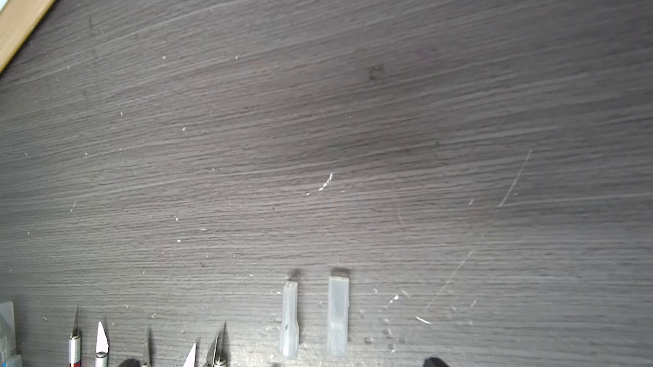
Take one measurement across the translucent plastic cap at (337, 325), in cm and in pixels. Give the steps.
Actual span ≈ 4.7 cm
Opposite edges: (336, 356), (339, 276)
Span in pixels = √((339 - 336)² + (356 - 276)²) = 80 px
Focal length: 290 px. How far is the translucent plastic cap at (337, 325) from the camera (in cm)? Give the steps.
Depth = focal length · actual span / span in pixels = 290 · 4.7 / 80 = 17.0 cm
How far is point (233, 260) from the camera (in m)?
0.194
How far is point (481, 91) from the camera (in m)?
0.143
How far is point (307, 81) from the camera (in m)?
0.169
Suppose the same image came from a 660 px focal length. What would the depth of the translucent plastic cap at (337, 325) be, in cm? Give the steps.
Depth = focal length · actual span / span in pixels = 660 · 4.7 / 80 = 38.8 cm
